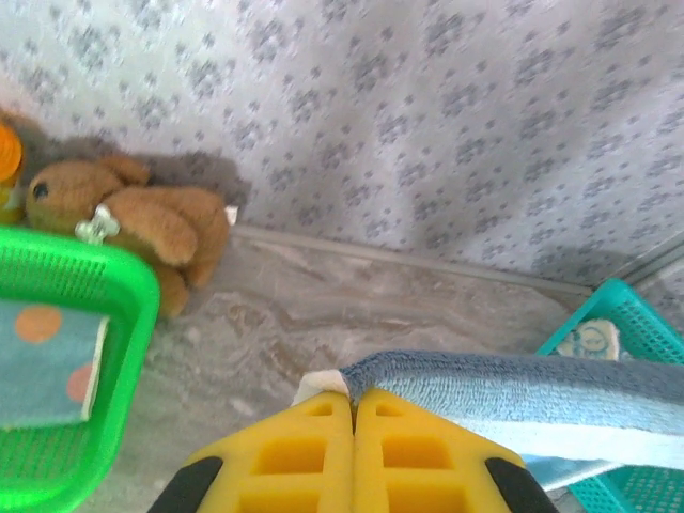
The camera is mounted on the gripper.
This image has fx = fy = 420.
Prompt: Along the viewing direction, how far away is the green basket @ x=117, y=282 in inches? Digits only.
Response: 18.5

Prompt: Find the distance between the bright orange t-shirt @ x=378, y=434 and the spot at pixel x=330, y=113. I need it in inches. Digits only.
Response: no bright orange t-shirt in this image

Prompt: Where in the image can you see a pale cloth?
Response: x=589, y=340

